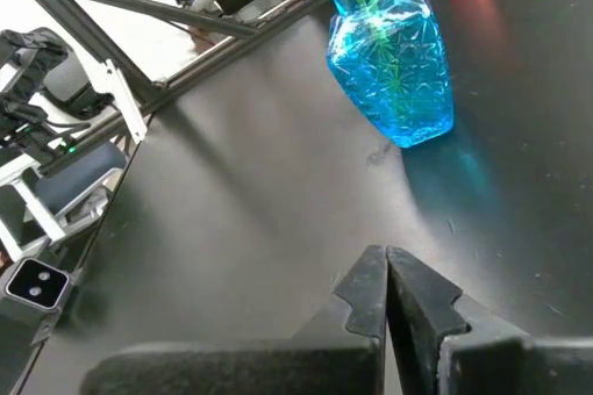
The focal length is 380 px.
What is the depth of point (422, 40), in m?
0.212
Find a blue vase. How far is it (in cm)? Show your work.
Position in the image: (387, 64)
Edges: (330, 70), (446, 59)
Apparent size = sqrt((446 - 330)^2 + (70 - 59)^2) = 117 px
Physical size: about 6.9 cm
Distance = focal length * physical size / apparent size = 380 * 6.9 / 117 = 22.4 cm
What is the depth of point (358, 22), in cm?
21.3
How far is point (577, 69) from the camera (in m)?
0.259
